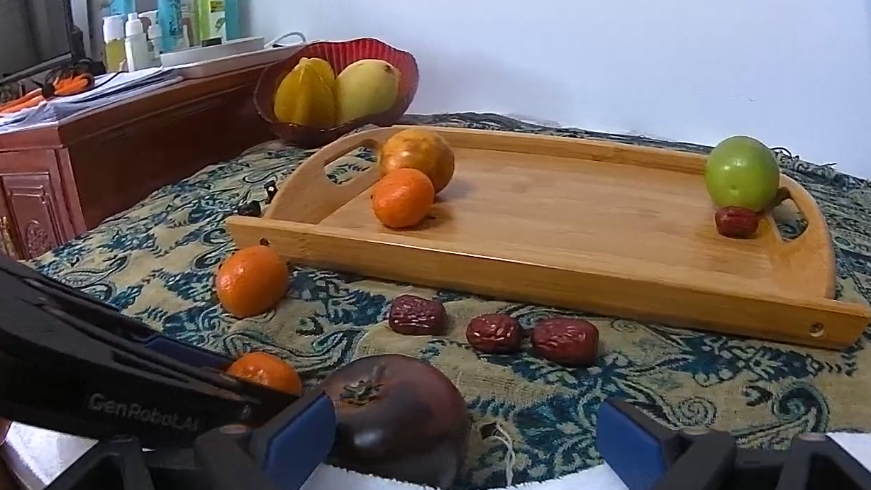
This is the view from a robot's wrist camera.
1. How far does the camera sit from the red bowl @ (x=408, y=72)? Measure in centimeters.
Estimated at 65.6 centimeters.
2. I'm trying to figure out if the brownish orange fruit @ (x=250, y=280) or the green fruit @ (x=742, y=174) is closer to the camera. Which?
Closer: the brownish orange fruit
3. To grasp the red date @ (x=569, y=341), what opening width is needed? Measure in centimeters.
Just about 2.9 centimeters.
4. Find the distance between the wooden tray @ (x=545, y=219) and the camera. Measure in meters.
Roughly 0.351 meters from the viewpoint.
